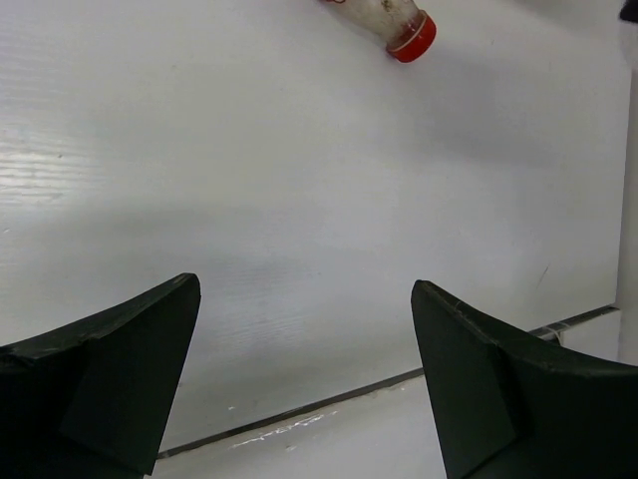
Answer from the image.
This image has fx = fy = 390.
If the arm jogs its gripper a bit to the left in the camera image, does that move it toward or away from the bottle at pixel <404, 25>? Away from.
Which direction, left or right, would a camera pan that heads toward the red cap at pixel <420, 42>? Right.
